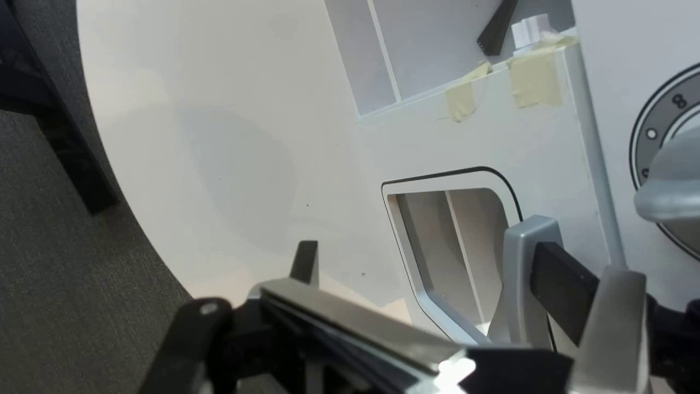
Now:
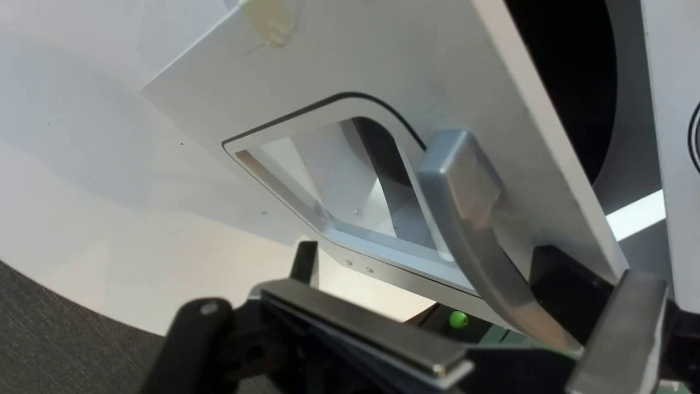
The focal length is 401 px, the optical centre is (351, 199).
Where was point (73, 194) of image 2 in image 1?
[223, 231]
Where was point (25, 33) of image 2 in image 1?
[219, 115]
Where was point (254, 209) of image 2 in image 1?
[354, 268]
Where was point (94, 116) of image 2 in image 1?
[249, 177]
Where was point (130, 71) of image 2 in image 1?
[281, 145]
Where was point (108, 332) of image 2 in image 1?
hidden
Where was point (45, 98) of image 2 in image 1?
[220, 161]
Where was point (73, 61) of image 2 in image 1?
[244, 135]
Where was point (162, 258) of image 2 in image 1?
hidden
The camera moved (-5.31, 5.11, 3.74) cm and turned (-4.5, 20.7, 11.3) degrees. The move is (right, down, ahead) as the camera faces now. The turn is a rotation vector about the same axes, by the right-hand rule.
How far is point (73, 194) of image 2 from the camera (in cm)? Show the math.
Same point in image 1: (223, 231)
Lens distortion: small
With the camera's turn undone = (223, 231) rotated by (4.5, -20.7, -11.3) degrees = (44, 248)
Disparity in y = 248 - 194 = 54 px
Pixels from centre = 248 - 199 = 49 px
Depth = (focal length * move down - pixels from centre * move ahead) / disparity = (401 * 5.11 - 49 * 3.74) / 54 = (2049.11 - 183.26) / 54 = 1865.85 / 54 = 34.6 cm
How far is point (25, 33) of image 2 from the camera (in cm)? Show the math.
Same point in image 1: (219, 115)
Lens distortion: small
With the camera's turn undone = (219, 115) rotated by (4.5, -20.7, -11.3) degrees = (0, 109)
Disparity in y = 109 - 33 = 76 px
Pixels from centre = 109 - 199 = -90 px
Depth = (focal length * move down - pixels from centre * move ahead) / disparity = (401 * 5.11 - (-90) * 3.74) / 76 = (2049.11 - (-336.6)) / 76 = 2385.71 / 76 = 31.4 cm
